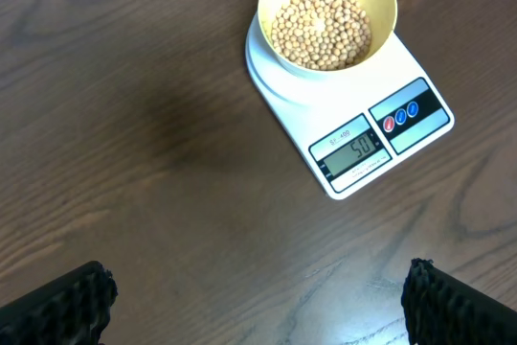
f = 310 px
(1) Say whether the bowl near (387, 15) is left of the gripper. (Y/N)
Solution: N
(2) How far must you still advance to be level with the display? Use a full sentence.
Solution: The gripper's remaining advance to be level with the display is 220 mm.
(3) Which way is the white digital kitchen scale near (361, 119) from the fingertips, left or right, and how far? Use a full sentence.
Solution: The lateral move that lines the hand up with the white digital kitchen scale is 101 mm right.
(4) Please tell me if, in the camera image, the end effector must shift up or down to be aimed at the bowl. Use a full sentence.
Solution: In the wrist camera frame, the gripper points at the bowl by going up.
